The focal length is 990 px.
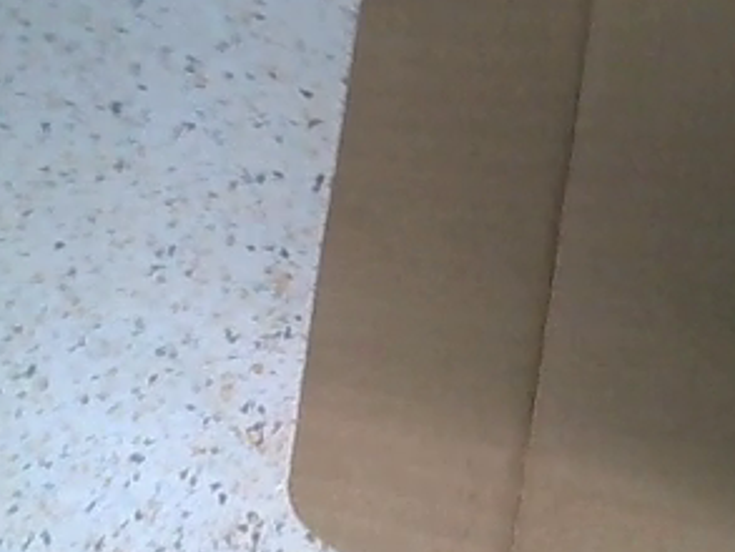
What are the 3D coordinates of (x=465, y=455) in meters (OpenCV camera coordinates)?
(0.020, 0.036, 0.194)

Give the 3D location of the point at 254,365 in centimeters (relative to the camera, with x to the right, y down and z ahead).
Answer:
(-2.6, 2.1, 22.7)

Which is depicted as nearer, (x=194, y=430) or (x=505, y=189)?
(x=505, y=189)

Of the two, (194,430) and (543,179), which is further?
(194,430)

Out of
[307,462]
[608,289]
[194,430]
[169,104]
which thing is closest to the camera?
[608,289]

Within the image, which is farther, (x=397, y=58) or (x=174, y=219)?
(x=174, y=219)

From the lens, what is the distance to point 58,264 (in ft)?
0.884

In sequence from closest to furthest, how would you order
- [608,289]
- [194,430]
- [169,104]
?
[608,289] → [194,430] → [169,104]

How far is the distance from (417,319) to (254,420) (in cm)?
4.8

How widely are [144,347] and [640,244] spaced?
12.8cm

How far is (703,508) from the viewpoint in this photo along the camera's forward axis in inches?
6.55

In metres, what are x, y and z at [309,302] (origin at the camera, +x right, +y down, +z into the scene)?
(-0.013, 0.006, 0.221)

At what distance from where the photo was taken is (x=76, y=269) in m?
0.265

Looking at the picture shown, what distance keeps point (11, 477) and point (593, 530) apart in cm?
16.6

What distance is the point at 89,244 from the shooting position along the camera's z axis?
0.264 meters

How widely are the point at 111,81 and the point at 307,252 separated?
8.5 cm

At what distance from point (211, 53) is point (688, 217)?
0.425 feet

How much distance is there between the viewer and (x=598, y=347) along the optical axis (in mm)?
182

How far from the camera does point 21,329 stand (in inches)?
10.79

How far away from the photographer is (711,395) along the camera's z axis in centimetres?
16.9

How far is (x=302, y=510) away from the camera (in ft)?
0.699

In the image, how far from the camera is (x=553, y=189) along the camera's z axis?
7.59 inches

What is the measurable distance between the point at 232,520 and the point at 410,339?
62 millimetres
